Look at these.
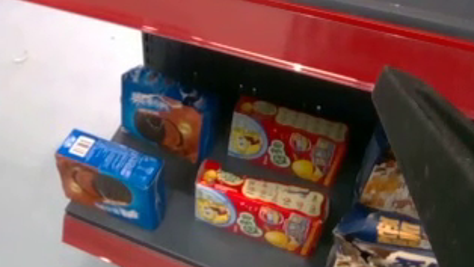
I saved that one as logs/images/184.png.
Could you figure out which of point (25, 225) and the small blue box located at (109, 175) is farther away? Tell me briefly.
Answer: point (25, 225)
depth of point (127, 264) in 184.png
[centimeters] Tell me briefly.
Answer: It's about 62.7 cm away.
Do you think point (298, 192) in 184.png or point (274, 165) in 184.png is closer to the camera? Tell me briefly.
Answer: point (298, 192) in 184.png
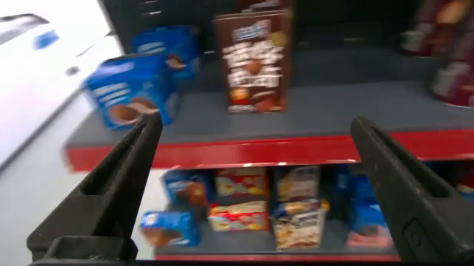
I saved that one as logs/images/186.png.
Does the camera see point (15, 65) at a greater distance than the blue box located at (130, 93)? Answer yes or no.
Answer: Yes
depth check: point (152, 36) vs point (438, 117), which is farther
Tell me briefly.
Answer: Point (152, 36) is deeper.
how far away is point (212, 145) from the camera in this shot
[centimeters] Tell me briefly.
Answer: Looks like 35.1 cm.
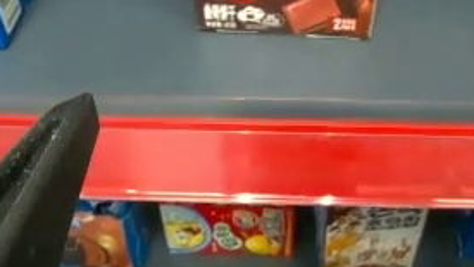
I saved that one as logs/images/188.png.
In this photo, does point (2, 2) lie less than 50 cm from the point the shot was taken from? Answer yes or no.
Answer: Yes
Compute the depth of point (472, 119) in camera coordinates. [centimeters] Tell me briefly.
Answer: The depth is 24.2 cm.
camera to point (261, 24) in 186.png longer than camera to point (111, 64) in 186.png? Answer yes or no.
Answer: No
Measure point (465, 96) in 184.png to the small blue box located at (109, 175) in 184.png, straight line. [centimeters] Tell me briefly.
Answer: It's about 39.4 cm.
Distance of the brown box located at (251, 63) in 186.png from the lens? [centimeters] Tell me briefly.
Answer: The brown box located at (251, 63) in 186.png sits about 33.3 cm away.
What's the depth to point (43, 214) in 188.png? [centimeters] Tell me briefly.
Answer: It's about 10.3 cm away.
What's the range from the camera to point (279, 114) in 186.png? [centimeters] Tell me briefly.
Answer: It's about 37.6 cm away.
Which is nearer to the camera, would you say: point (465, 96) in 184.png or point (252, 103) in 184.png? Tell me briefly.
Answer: Point (465, 96) in 184.png, I think.
